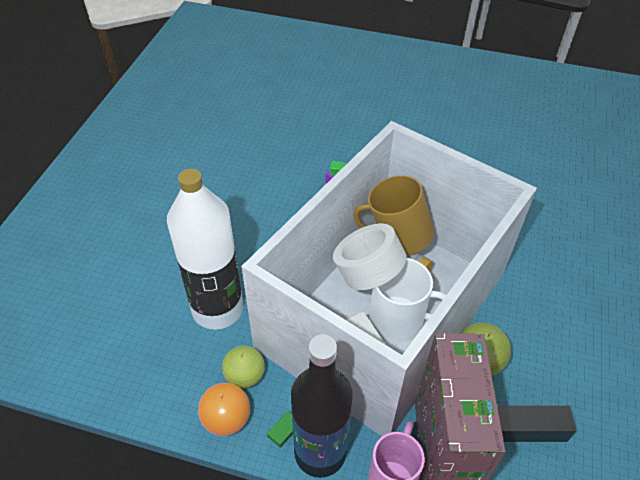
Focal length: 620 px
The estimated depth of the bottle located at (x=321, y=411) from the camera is 28.8 inches.
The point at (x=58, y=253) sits 44.8 inches from the camera.
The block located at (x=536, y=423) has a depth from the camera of 35.3 inches.
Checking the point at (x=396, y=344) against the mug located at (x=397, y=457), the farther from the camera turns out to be the point at (x=396, y=344).
